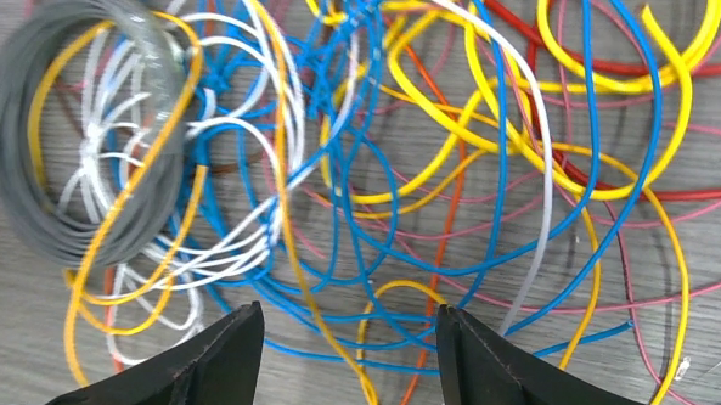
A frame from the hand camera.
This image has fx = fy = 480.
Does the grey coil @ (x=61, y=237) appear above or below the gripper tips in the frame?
In the frame, the grey coil @ (x=61, y=237) is above the gripper tips.
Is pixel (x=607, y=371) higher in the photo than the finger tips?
No.
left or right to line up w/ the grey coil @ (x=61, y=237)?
To reach the grey coil @ (x=61, y=237), the hand has to go left.
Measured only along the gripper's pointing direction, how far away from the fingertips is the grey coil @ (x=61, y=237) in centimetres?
The gripper's remaining advance to be level with the grey coil @ (x=61, y=237) is 6.0 centimeters.
